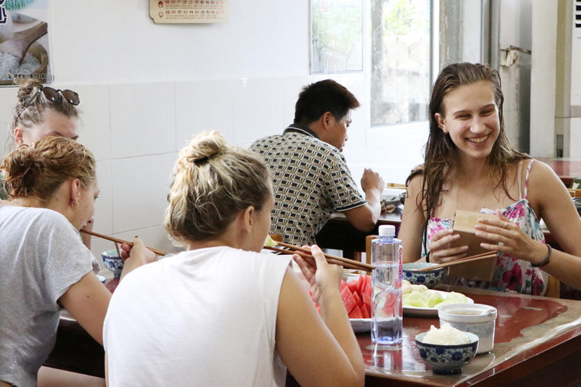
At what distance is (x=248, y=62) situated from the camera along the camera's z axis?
4.04 metres

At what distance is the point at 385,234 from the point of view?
6.07 ft

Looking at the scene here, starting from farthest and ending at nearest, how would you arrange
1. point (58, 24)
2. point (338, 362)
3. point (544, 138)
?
point (544, 138)
point (58, 24)
point (338, 362)

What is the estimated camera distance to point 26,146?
218 cm

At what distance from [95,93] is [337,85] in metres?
1.15

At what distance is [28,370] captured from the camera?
2059mm

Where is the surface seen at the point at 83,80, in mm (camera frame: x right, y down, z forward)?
(-874, -476, 3258)

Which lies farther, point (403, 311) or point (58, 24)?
point (58, 24)

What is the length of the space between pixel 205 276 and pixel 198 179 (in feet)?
0.68

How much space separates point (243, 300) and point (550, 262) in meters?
1.26

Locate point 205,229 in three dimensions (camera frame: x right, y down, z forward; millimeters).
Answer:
(-174, 75, 1580)

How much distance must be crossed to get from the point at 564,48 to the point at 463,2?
32.7 inches

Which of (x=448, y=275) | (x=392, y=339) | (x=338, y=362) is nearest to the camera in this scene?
(x=338, y=362)

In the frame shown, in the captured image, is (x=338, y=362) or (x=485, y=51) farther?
(x=485, y=51)

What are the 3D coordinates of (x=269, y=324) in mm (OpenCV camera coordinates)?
(-40, 250, 1470)

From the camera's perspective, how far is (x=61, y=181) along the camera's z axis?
83.3 inches

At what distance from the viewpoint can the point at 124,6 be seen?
3.41m

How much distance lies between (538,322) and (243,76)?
2.43 meters

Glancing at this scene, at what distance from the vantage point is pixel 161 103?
11.8ft

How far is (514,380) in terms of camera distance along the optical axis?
1695 millimetres

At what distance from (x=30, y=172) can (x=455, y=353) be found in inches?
48.2

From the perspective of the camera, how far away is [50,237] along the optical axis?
1964 mm
